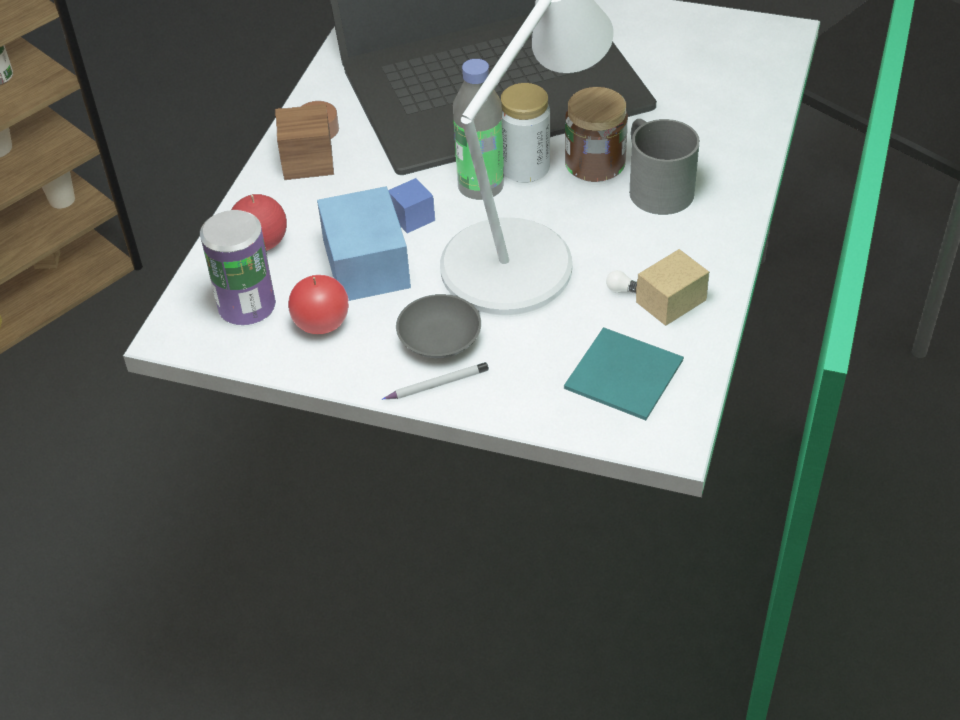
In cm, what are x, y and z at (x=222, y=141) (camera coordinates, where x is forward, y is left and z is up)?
(320.9, 58.3, 49.5)

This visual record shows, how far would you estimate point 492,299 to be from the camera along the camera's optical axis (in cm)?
158.7

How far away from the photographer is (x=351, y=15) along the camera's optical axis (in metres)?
1.876

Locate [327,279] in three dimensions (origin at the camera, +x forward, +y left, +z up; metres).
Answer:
(1.559, 0.168, 0.088)

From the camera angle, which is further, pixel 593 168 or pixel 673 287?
pixel 593 168

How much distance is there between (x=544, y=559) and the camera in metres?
2.415

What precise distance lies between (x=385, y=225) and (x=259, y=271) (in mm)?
155

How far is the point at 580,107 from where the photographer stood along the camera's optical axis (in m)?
1.690

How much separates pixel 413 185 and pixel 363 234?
128 millimetres

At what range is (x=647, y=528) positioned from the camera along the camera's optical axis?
2451mm

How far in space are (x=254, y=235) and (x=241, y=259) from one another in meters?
0.029

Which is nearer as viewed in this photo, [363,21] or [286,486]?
[363,21]

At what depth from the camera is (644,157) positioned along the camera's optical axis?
1.647m

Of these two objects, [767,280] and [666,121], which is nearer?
[666,121]

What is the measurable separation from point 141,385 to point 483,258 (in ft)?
4.186

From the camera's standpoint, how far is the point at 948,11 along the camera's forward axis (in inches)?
104.88

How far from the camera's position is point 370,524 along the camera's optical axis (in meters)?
2.477

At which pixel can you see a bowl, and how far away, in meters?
(438, 325), 1.582 meters
